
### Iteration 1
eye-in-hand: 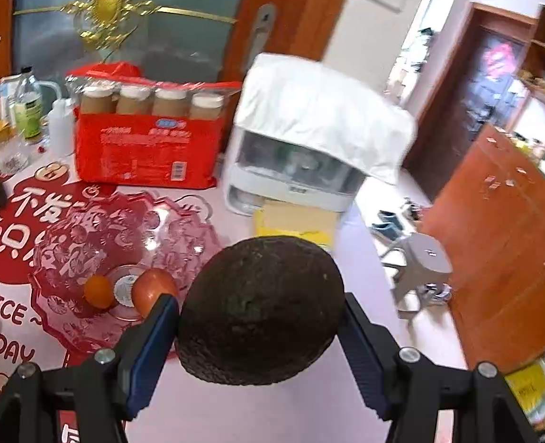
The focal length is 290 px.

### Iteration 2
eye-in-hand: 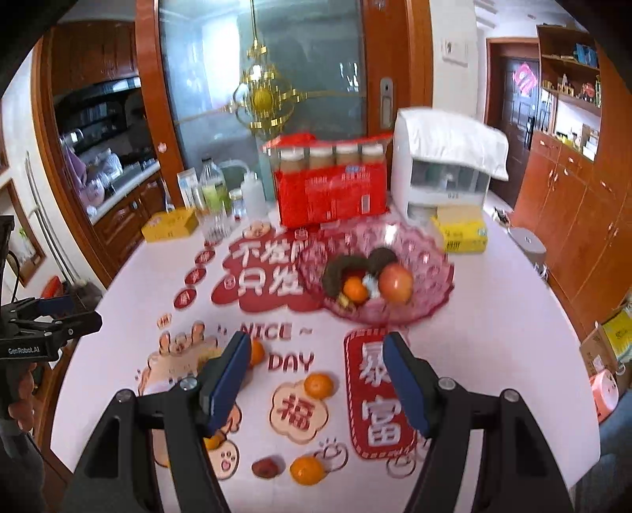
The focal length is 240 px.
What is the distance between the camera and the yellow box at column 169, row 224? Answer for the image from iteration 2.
597 mm
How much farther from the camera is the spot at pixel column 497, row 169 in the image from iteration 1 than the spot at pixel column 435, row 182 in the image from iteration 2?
893 mm
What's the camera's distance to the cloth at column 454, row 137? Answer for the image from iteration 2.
406 mm
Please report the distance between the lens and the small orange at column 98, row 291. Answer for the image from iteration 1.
311 mm
